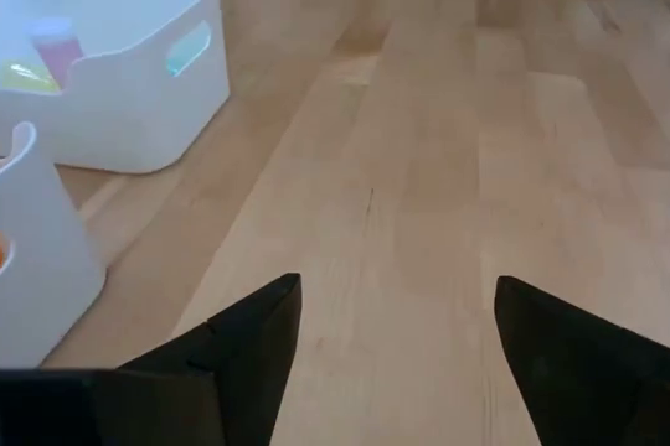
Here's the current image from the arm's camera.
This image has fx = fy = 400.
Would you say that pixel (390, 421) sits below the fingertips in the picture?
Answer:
Yes.
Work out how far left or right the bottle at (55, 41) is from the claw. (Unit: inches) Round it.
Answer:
Left 8 inches.
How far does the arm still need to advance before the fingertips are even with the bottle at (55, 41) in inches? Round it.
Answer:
7 inches.
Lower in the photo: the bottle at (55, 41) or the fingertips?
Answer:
The fingertips.
